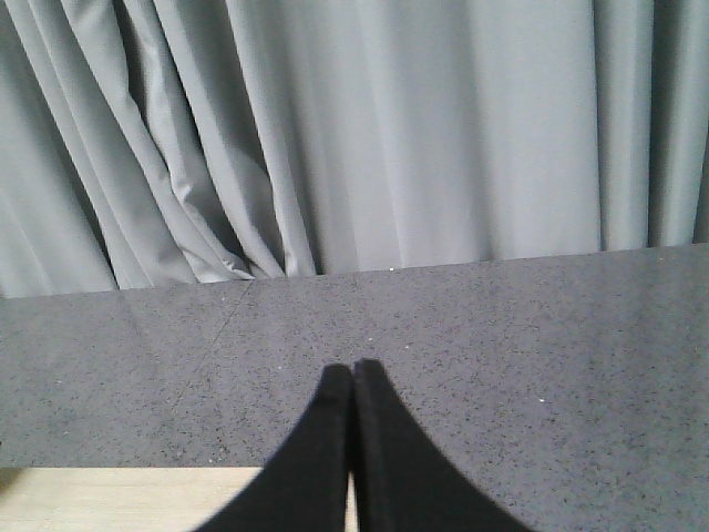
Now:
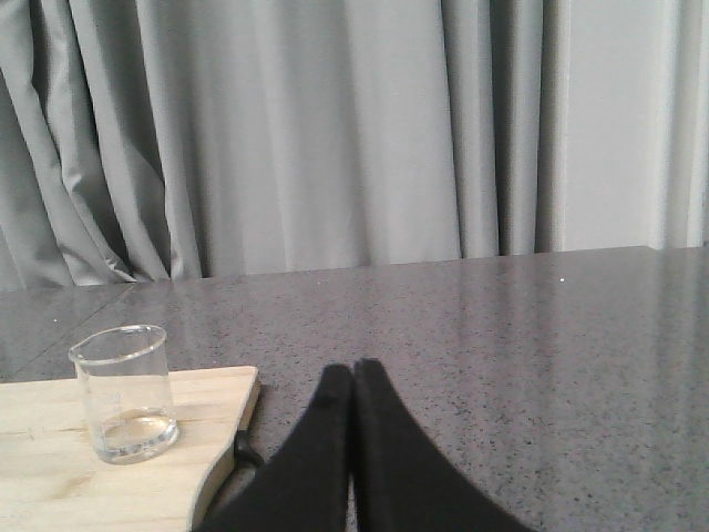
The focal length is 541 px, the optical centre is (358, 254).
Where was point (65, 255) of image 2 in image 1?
[186, 254]
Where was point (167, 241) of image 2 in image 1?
[280, 241]
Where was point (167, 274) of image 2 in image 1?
[283, 272]
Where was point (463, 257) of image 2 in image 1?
[604, 249]
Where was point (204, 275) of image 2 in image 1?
[318, 272]
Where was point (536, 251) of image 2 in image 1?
[695, 241]
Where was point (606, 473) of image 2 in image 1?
out of view
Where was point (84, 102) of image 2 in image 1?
[184, 111]
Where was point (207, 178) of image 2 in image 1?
[314, 174]
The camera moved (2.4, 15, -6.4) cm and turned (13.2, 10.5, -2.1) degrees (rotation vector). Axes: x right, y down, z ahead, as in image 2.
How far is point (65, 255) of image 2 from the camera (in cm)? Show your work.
In image 1: (186, 254)
Lens distortion: small
Without the rotation = (186, 254) rotated by (-13.2, -10.5, 2.1) degrees = (59, 377)
Disparity in y = 377 - 255 = 122 px
Pixels from centre = 377 - 254 = 123 px
Depth = (focal length * move down - pixels from centre * move ahead) / disparity = (541 * 15 - 123 * (-6.4)) / 122 = (8115 - (-787.2)) / 122 = 8902.2 / 122 = 73.0 cm
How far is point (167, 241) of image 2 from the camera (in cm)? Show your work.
In image 1: (280, 241)
Lens distortion: small
Without the rotation = (280, 241) rotated by (-13.2, -10.5, 2.1) degrees = (170, 365)
Disparity in y = 365 - 241 = 124 px
Pixels from centre = 365 - 254 = 111 px
Depth = (focal length * move down - pixels from centre * move ahead) / disparity = (541 * 15 - 111 * (-6.4)) / 124 = (8115 - (-710.4)) / 124 = 8825.4 / 124 = 71.2 cm
